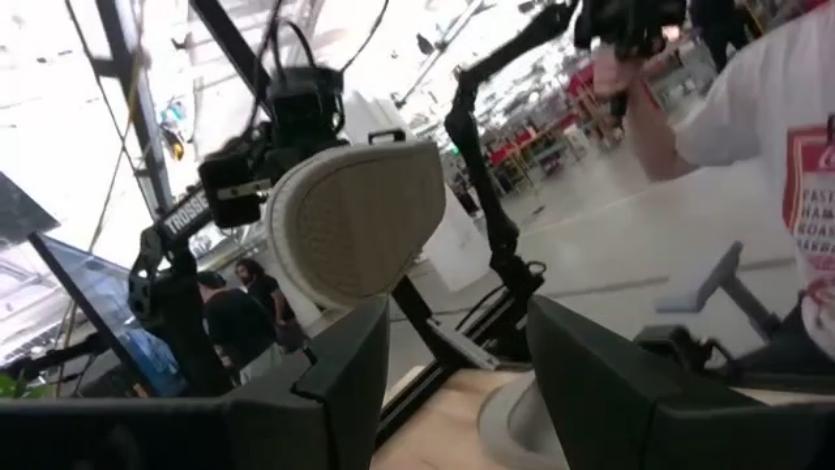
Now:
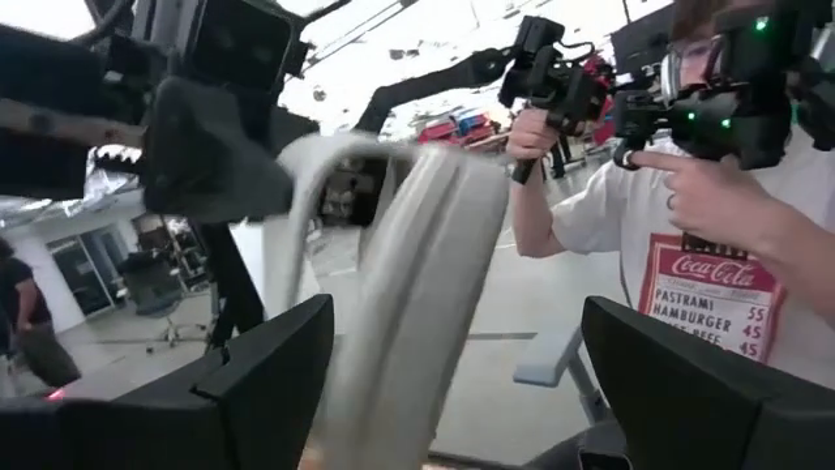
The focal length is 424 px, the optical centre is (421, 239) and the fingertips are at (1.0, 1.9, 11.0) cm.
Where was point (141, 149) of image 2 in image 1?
[270, 189]
